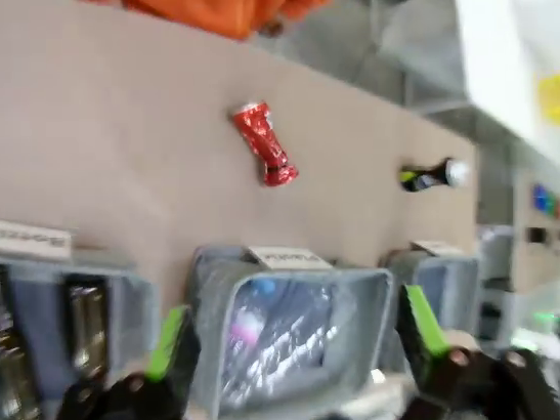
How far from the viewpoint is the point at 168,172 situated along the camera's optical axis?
0.462 metres

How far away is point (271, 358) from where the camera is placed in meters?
0.536

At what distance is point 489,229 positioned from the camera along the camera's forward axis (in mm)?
1702

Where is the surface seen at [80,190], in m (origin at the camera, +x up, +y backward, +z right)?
(0.024, -0.397, -0.237)

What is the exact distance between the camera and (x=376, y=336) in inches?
21.74

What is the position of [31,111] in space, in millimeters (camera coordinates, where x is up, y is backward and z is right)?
(116, -359, -293)

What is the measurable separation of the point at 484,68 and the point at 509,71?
0.270m

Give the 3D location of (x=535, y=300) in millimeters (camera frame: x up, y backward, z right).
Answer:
(-533, -1774, 1505)

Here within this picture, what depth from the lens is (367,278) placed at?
57.7 cm

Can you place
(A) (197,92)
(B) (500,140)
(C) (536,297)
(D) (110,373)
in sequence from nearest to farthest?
(D) (110,373) < (A) (197,92) < (C) (536,297) < (B) (500,140)

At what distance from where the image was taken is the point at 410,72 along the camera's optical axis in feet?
7.165

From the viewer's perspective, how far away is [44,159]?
0.370 meters

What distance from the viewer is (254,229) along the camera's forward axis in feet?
1.747

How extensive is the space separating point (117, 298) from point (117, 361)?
82 mm

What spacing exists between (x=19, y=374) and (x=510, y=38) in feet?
5.903

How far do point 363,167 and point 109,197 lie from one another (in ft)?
1.446

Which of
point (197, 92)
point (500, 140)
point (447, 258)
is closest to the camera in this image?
point (197, 92)

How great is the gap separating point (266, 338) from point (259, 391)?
0.279ft

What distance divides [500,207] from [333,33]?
7.073 feet

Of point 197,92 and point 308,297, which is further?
point 308,297

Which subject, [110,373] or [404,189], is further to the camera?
[404,189]

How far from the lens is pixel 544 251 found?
1.835 meters

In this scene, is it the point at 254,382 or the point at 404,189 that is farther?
the point at 404,189
